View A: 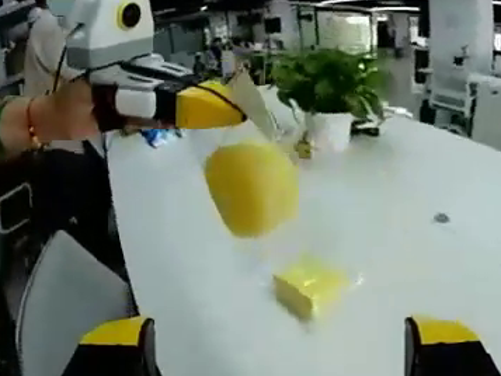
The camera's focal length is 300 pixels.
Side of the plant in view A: right.
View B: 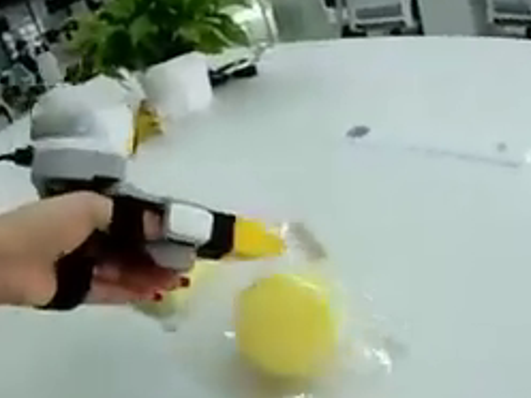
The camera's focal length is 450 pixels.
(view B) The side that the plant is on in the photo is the left.
